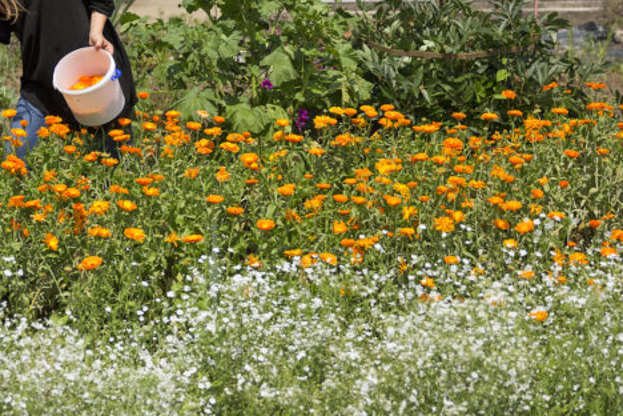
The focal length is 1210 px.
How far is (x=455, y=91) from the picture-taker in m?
6.56

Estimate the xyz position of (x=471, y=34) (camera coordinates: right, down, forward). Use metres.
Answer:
(0.88, -0.96, 6.75)

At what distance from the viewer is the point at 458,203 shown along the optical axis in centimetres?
481

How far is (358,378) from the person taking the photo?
351 centimetres

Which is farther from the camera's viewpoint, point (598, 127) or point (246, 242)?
point (598, 127)

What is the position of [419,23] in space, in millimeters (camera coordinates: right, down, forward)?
(618, -1054, 6997)

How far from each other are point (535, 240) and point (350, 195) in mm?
793

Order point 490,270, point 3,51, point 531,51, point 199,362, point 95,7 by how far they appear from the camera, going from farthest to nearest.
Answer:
point 3,51, point 531,51, point 95,7, point 490,270, point 199,362

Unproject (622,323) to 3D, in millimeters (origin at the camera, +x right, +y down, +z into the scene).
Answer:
(933, 347, 3709)

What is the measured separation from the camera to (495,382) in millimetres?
3289

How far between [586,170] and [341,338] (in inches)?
71.0

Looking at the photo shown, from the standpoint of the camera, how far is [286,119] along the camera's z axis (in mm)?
5609

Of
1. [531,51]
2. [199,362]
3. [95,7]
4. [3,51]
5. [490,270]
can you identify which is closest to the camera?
[199,362]

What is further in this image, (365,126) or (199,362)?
(365,126)

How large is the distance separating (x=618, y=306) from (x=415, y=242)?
955 mm

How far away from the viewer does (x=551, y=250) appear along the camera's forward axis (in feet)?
15.4

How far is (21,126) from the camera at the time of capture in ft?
17.0

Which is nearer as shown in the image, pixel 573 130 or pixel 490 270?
pixel 490 270

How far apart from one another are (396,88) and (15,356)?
3474 mm

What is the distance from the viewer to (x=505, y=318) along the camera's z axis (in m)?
3.73

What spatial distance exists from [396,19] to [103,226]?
3.20m

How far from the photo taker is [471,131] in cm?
636

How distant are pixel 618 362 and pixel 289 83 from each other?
121 inches
